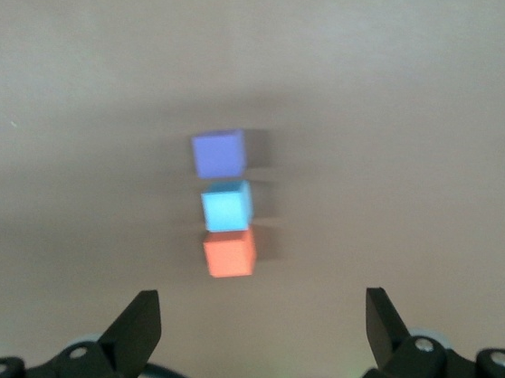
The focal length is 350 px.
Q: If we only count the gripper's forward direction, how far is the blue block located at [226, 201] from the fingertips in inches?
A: 14.6
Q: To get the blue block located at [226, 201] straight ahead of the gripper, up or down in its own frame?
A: down
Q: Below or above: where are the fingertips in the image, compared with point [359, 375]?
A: above
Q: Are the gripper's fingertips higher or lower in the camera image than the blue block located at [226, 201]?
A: lower
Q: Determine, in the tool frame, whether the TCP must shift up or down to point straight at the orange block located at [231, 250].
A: down
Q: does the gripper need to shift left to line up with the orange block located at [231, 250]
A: yep
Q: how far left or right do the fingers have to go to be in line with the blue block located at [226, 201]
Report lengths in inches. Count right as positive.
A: -3.0
